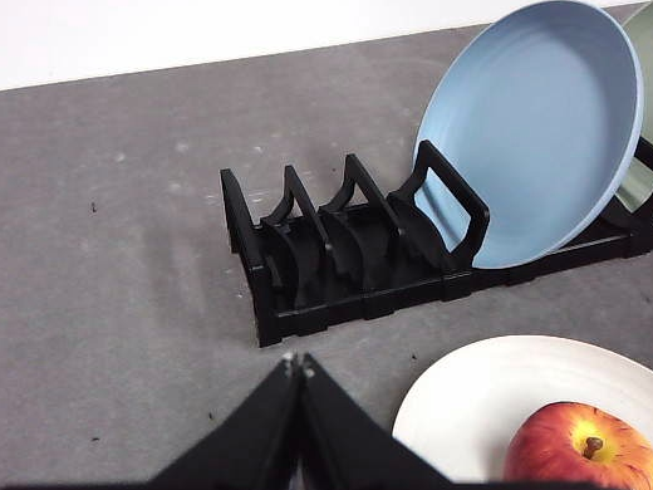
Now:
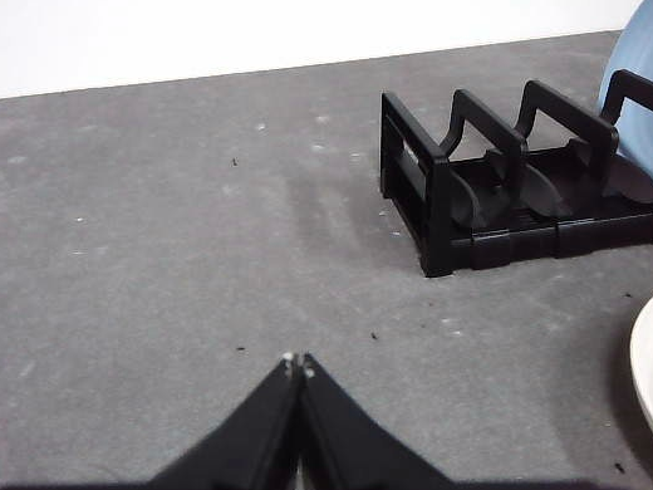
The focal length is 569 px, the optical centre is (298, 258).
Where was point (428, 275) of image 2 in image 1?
[261, 345]
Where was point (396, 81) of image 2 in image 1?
[255, 94]
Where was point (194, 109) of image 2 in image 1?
[52, 132]
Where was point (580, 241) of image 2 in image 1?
[384, 306]
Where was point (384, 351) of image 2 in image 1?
hidden
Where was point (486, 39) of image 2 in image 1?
[343, 38]
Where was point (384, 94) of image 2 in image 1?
[221, 172]
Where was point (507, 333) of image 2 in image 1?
hidden
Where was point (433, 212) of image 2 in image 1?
[258, 304]
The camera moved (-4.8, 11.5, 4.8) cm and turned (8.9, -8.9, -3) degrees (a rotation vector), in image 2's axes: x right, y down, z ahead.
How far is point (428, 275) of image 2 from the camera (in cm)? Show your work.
Same point in image 1: (261, 345)
Lens distortion: small
With the camera's turn undone = (261, 345) rotated by (-8.9, 8.9, 3) degrees = (343, 439)
Disparity in y = 439 - 275 = 164 px
Pixels from centre = 439 - 258 = 181 px
Depth = (focal length · move down - pixels from centre · move ahead) / disparity = (569 · 11.5 - 181 · 4.8) / 164 = (6543.5 - 868.8) / 164 = 5674.7 / 164 = 34.6 cm
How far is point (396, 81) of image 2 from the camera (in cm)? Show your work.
Same point in image 1: (255, 94)
Lens distortion: small
With the camera's turn undone = (255, 94) rotated by (-8.9, 8.9, 3) degrees = (350, 187)
Disparity in y = 187 - 81 = 106 px
Pixels from centre = 187 - 258 = -71 px
Depth = (focal length · move down - pixels from centre · move ahead) / disparity = (569 · 11.5 - (-71) · 4.8) / 106 = (6543.5 - (-340.8)) / 106 = 6884.3 / 106 = 64.9 cm
